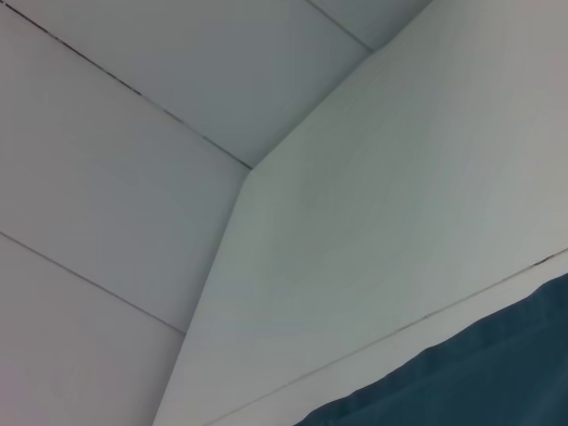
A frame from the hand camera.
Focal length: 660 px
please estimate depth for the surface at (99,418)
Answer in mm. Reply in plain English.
From where the picture was taken, the surface at (99,418) is about 979 mm away.
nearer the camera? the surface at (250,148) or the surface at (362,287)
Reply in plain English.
In this photo, of the surface at (250,148) and the surface at (362,287), the one closer to the camera is the surface at (362,287).
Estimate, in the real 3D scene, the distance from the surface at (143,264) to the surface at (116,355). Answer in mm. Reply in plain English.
Measured in 3D, the distance from the surface at (143,264) to the surface at (116,355) is 163 mm.
